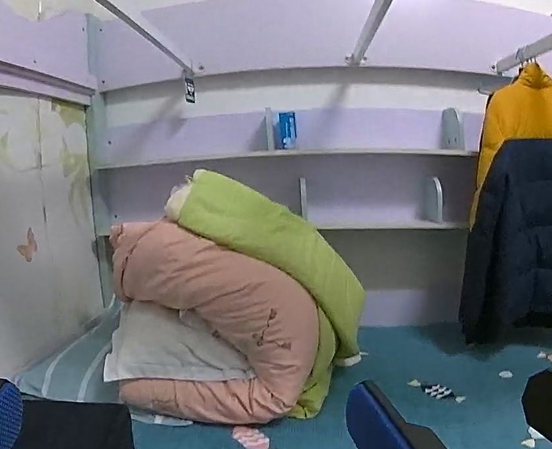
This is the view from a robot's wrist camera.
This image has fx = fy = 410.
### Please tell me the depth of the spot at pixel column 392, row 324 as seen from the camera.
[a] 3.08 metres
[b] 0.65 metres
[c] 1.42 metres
[c]

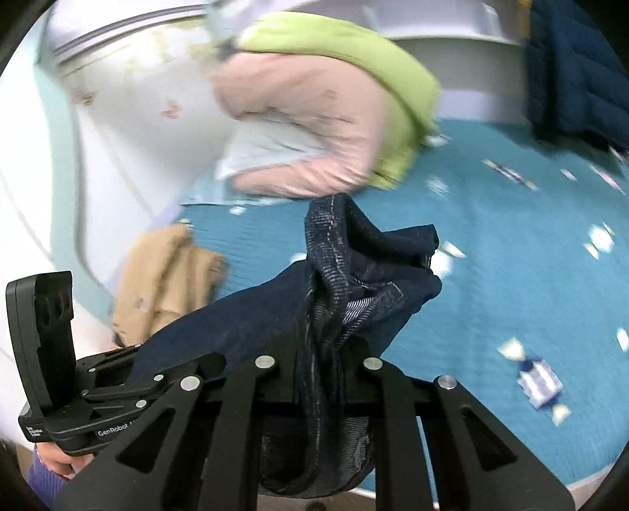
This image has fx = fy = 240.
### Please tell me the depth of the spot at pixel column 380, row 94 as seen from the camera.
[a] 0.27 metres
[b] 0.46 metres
[b]

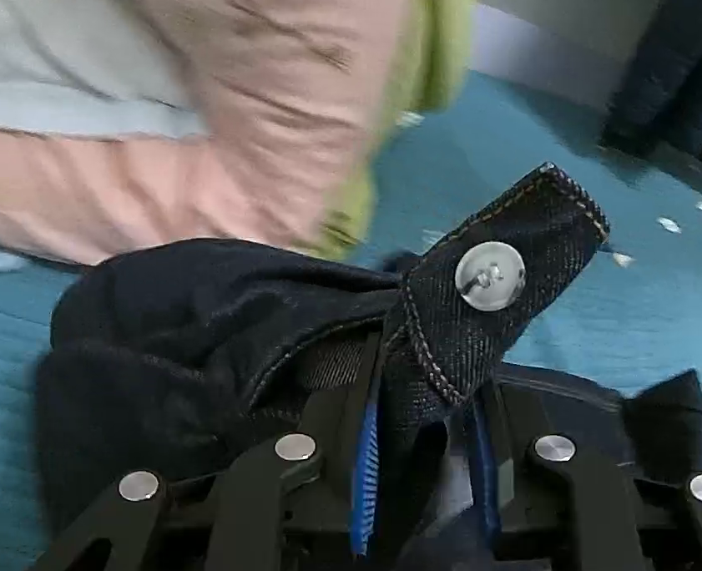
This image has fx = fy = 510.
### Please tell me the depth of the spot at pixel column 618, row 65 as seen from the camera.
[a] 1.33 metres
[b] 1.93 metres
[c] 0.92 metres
[c]

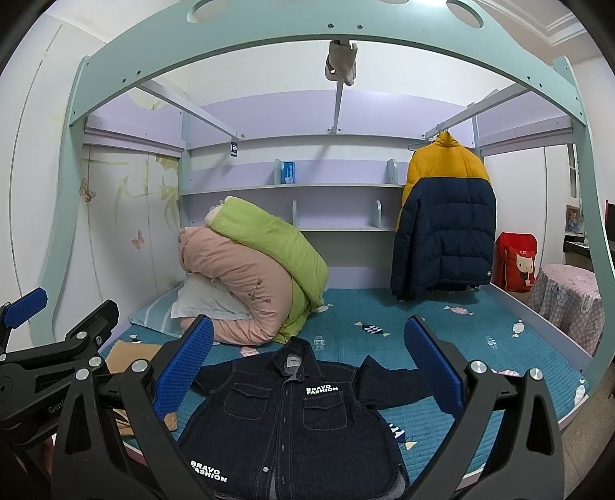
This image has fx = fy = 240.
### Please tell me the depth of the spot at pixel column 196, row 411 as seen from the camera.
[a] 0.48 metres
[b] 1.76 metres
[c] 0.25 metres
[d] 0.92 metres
[a]

